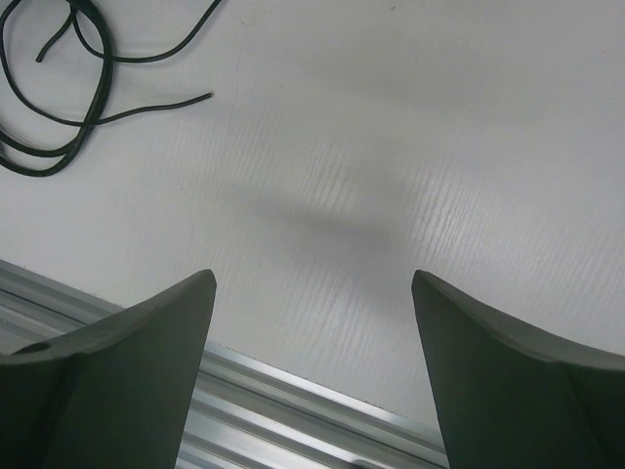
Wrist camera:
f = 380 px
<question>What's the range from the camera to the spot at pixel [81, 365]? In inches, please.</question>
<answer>It's about 2.6 in away.</answer>
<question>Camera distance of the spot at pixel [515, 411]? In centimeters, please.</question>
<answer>Somewhere near 7.4 cm.</answer>
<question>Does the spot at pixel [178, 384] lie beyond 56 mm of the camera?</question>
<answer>Yes</answer>
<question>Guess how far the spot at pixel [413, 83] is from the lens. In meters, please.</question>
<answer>The depth is 0.244 m.</answer>
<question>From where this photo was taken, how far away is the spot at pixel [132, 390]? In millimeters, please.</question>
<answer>Looks like 86 mm.</answer>
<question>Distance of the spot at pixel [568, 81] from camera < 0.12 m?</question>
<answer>No</answer>
